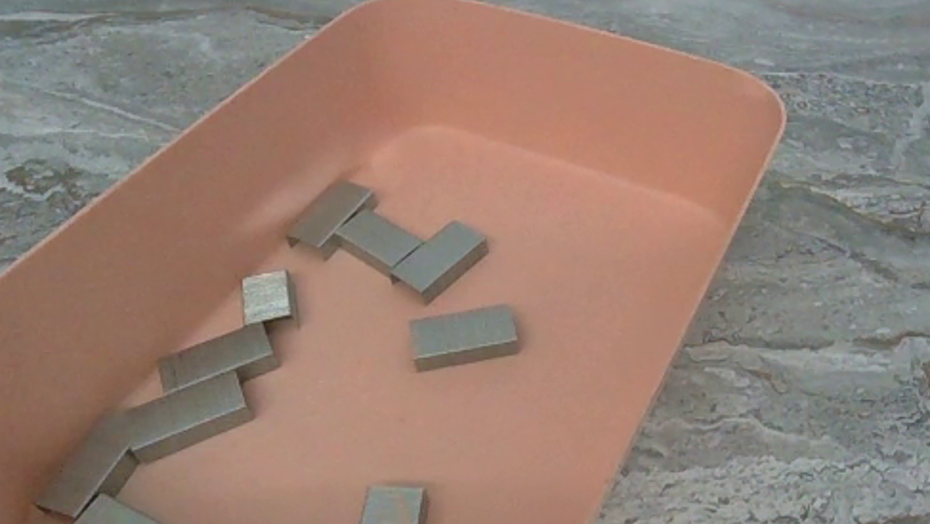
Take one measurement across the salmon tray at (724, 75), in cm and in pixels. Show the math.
Physical size ≈ 13.2 cm
Opposite edges: (96, 202), (619, 463)
Size in pixels = √((619 - 96)² + (463 - 202)²) = 585 px
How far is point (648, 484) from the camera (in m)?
0.17
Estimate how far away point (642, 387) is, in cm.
18.7
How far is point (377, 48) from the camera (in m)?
0.23
